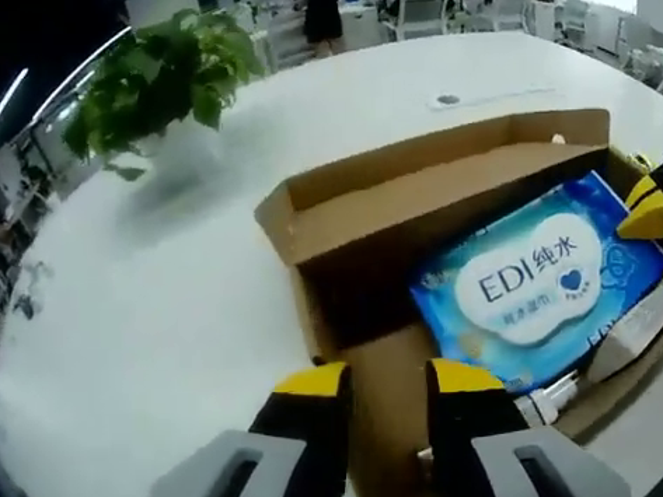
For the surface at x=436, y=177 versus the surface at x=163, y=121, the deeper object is the surface at x=163, y=121.
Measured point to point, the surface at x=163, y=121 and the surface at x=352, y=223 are 35 centimeters apart.
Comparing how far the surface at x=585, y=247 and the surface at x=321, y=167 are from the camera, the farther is the surface at x=321, y=167.
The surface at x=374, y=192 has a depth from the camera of 29 centimeters.
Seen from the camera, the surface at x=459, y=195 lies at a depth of 18 centimeters.
